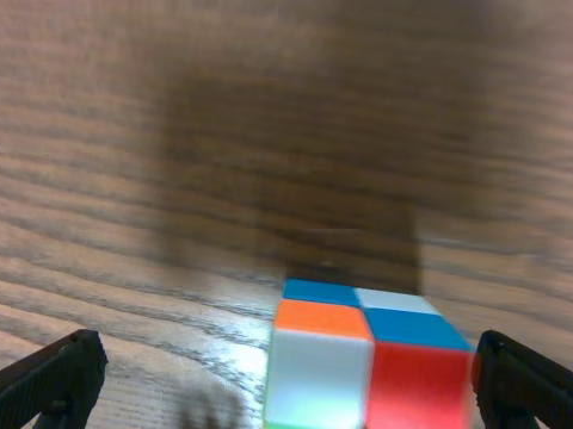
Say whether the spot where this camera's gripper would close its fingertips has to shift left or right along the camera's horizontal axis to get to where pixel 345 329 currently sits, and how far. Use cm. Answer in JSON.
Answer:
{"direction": "right", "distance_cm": 1.8}

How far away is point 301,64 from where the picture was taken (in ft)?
0.464

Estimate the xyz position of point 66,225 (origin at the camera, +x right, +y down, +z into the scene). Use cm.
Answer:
(-8.6, 0.4, 14.9)

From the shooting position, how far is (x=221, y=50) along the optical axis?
143 mm

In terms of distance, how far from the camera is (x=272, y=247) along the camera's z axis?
0.145m

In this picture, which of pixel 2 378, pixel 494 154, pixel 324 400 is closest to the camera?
pixel 2 378

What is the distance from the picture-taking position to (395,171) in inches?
5.57

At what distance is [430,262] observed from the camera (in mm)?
143

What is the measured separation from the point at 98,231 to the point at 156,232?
0.023 meters

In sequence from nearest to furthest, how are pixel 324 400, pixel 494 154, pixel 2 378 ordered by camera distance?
pixel 2 378, pixel 324 400, pixel 494 154

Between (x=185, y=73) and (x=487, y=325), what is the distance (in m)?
0.146

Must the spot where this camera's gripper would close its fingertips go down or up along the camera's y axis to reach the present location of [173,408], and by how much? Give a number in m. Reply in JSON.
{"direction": "down", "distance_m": 0.042}

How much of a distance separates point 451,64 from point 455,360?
101mm

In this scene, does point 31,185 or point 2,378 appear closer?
point 2,378

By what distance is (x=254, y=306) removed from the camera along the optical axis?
0.483 feet

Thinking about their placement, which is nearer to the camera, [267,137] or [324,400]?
[324,400]

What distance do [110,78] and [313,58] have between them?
77 millimetres

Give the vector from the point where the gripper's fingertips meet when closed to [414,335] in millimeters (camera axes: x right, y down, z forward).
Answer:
(35, -3, 5)

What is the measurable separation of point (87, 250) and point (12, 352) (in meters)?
0.053

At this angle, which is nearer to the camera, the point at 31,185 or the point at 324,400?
the point at 324,400

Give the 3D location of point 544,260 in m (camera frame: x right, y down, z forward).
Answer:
(0.094, 0.017, 0.140)

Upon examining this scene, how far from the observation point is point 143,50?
0.144 m

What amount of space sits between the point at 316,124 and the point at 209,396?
4.41 inches

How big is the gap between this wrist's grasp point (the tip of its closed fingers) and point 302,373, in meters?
0.008

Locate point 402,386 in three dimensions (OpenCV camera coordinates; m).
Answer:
(0.028, 0.042, 0.095)

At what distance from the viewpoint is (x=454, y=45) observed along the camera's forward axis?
0.138 metres

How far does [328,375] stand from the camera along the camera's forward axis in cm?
9.6
